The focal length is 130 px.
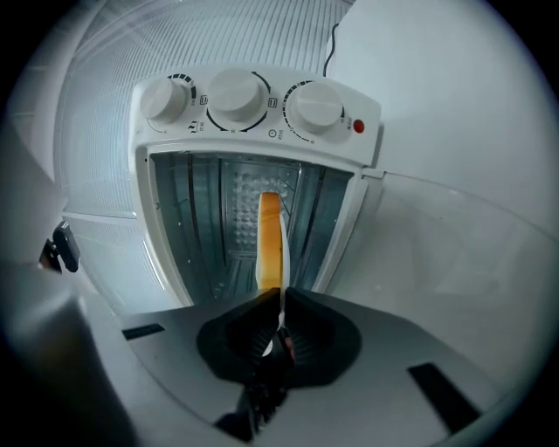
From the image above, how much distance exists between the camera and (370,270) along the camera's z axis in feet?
0.374

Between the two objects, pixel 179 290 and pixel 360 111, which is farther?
pixel 179 290

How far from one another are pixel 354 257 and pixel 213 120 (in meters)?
0.190

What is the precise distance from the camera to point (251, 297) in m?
0.081

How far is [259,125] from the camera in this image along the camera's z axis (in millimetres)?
88

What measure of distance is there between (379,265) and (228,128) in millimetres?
176

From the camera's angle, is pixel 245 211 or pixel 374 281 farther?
pixel 245 211

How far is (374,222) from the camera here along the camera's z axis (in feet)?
0.382

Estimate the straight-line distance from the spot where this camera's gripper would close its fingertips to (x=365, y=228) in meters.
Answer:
0.109

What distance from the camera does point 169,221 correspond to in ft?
0.460

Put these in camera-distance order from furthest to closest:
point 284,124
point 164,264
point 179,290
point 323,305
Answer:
point 179,290
point 164,264
point 284,124
point 323,305

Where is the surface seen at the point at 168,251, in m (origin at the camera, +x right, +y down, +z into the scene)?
(-0.145, 0.037, 0.138)

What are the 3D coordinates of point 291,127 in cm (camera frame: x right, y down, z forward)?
(0.8, -7.6, 9.3)

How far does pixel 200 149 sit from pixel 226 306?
11.6 centimetres

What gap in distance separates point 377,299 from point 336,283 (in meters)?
0.068

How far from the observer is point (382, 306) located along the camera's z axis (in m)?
0.090

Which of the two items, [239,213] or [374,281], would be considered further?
[239,213]

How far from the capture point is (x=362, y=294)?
117 millimetres

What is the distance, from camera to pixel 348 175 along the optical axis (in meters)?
0.127

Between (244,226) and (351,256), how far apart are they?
0.319 metres

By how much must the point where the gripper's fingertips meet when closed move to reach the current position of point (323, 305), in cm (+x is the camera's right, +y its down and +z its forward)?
(3.2, -0.4, -3.8)

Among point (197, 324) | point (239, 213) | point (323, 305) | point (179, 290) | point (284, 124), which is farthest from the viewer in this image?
point (239, 213)

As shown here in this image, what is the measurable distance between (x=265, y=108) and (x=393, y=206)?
0.442 ft

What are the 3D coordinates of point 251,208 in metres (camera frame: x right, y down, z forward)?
(-0.082, -0.040, 0.365)

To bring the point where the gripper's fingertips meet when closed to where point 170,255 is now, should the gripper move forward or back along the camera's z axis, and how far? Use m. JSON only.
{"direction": "forward", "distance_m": 0.037}

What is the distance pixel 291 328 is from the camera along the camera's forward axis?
0.288 feet

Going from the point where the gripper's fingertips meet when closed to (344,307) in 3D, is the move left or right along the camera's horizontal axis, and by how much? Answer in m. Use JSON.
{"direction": "right", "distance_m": 0.043}
